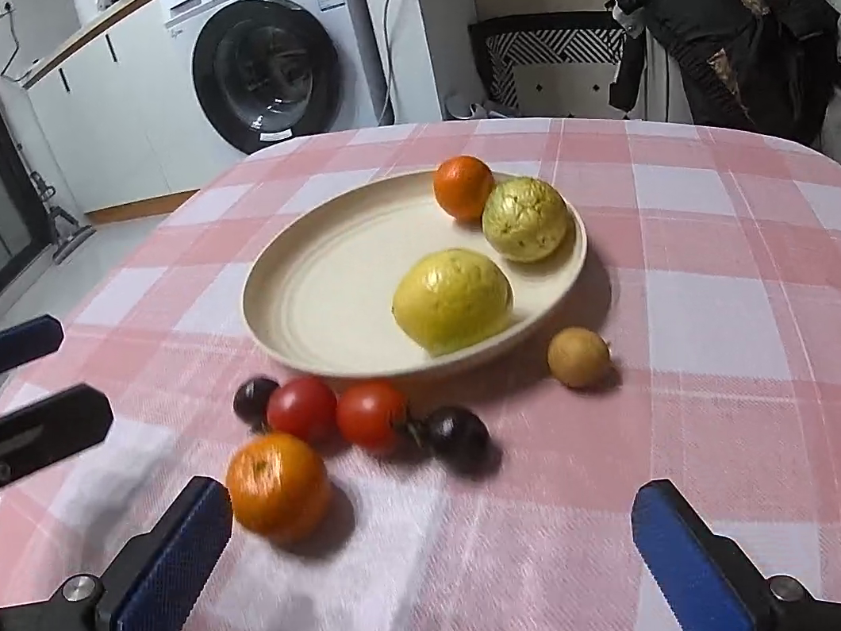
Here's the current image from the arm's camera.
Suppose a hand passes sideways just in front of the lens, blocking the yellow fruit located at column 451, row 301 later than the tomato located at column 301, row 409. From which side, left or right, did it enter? Left
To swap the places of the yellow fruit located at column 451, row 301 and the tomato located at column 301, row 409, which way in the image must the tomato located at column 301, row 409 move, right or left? Right
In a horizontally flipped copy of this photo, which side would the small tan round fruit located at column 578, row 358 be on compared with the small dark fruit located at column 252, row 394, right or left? Left
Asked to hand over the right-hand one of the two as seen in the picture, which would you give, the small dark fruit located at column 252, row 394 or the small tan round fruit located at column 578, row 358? The small tan round fruit
